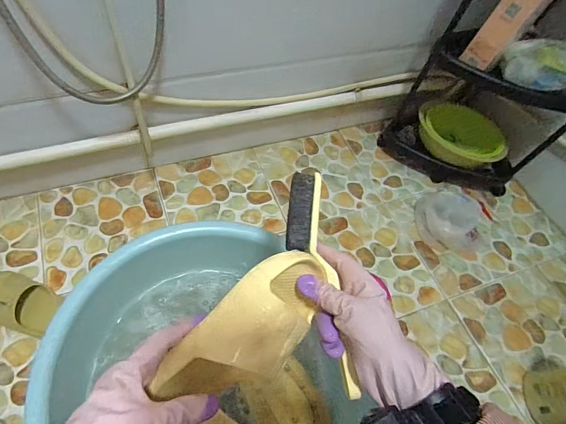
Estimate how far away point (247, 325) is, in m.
0.319
